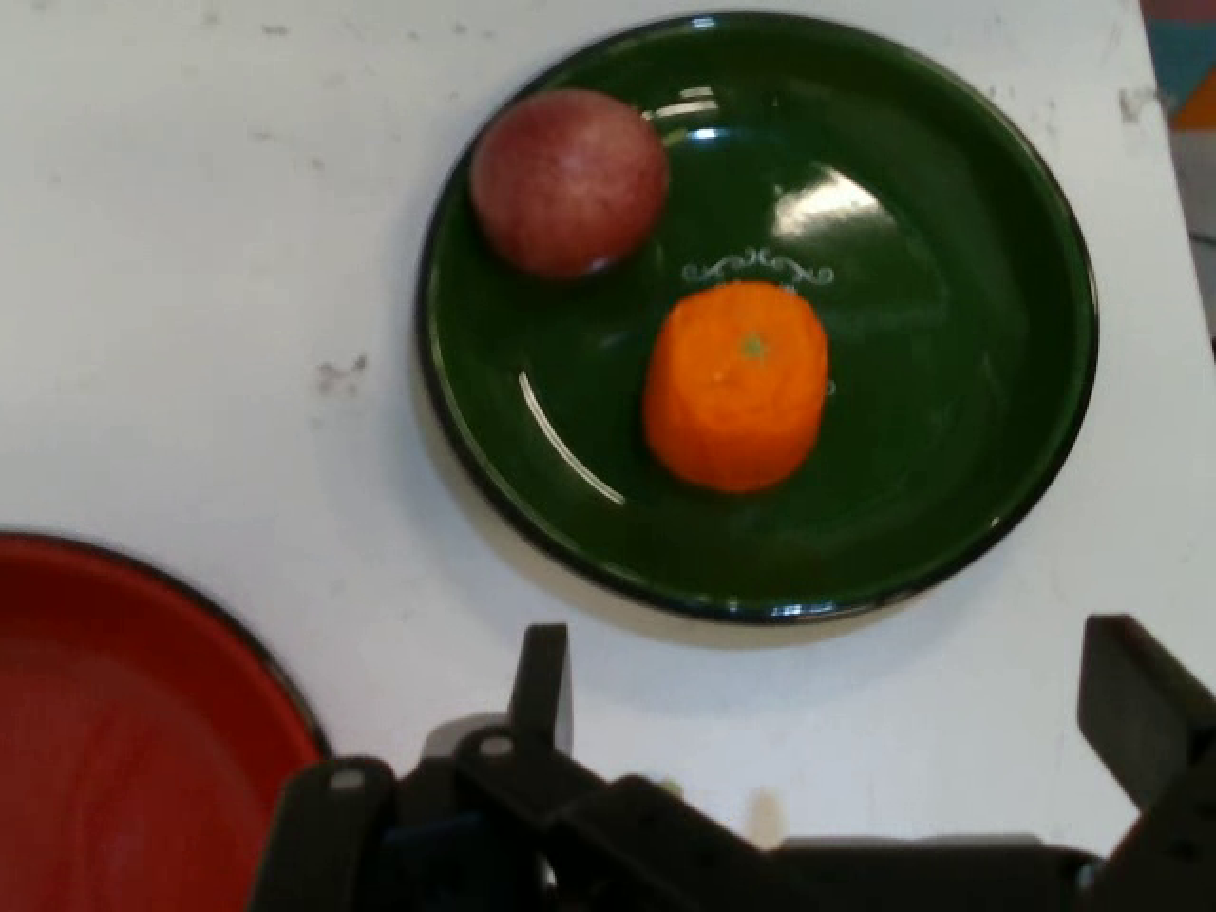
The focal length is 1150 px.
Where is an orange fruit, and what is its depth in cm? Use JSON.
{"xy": [740, 386], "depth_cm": 35.1}
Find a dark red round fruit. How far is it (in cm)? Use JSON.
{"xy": [567, 185], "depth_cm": 36.8}
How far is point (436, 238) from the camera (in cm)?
39.0
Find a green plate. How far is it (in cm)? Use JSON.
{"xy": [950, 190], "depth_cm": 42.3}
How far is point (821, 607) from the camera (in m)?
0.35
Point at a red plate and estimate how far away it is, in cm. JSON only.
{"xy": [114, 743], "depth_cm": 35.5}
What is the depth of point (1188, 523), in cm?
38.8
